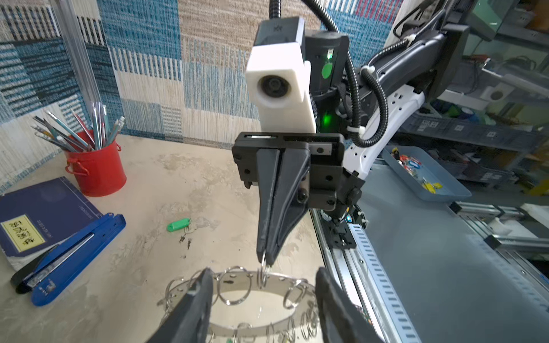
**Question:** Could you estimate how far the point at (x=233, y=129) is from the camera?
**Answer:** About 28.9 in.

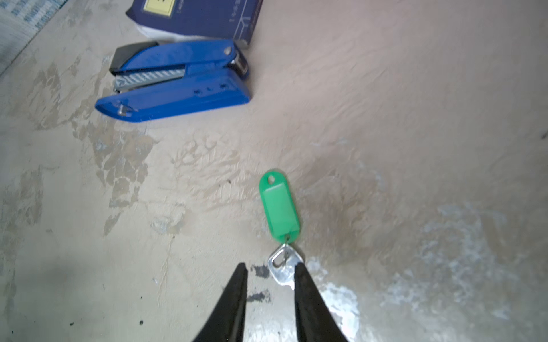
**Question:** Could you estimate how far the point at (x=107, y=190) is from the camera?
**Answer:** About 8.5 in.

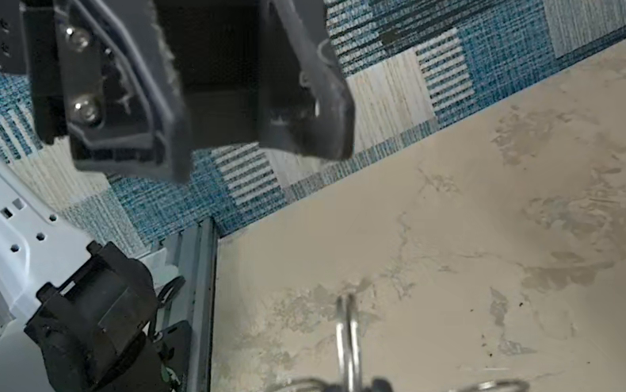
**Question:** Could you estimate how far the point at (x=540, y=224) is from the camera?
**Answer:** About 19.6 in.

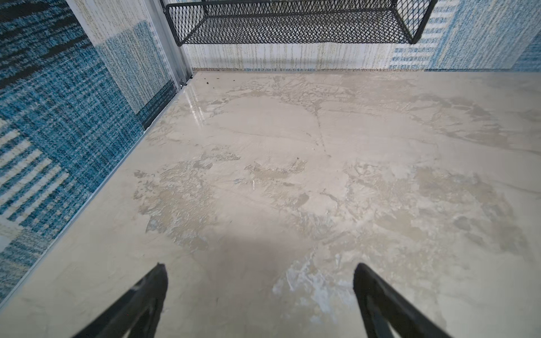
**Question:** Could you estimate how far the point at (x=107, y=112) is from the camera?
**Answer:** About 11.8 in.

